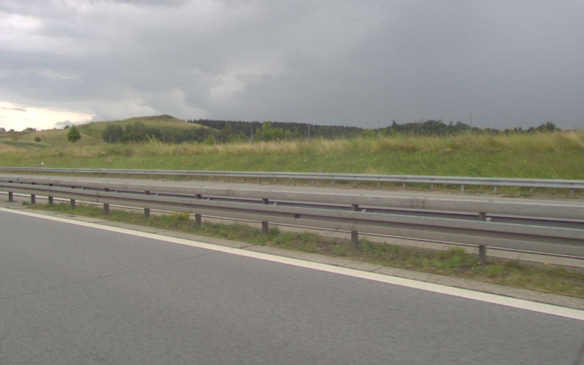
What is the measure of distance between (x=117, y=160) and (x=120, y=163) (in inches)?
47.7

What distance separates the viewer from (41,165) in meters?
46.7

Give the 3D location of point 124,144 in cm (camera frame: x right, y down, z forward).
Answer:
(-1625, -358, 4404)

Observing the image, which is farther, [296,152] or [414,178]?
[296,152]

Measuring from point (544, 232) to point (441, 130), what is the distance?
21.2 m

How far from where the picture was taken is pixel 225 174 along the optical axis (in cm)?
2945

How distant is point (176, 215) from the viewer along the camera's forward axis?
37.5 ft

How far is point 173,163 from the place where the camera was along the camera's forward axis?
121ft

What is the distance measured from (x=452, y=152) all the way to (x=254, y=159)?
1300cm

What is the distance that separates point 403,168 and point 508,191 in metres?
5.66

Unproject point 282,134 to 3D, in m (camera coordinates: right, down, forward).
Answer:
(-0.88, -4.28, 41.97)

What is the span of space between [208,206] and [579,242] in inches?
254

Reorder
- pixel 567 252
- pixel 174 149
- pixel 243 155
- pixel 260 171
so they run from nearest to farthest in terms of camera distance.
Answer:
pixel 567 252, pixel 260 171, pixel 243 155, pixel 174 149

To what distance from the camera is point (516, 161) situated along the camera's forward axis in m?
21.2

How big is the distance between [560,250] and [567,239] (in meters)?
0.17

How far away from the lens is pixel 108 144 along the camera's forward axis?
150 feet

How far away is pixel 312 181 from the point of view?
26.1 metres

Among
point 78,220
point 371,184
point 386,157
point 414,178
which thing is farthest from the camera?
point 386,157

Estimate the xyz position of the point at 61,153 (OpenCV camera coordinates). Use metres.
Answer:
(-26.09, -3.16, 51.21)

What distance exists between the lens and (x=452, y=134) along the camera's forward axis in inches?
973

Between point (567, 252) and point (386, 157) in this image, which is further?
point (386, 157)

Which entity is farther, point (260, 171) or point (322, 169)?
point (260, 171)

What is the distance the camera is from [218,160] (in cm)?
3375
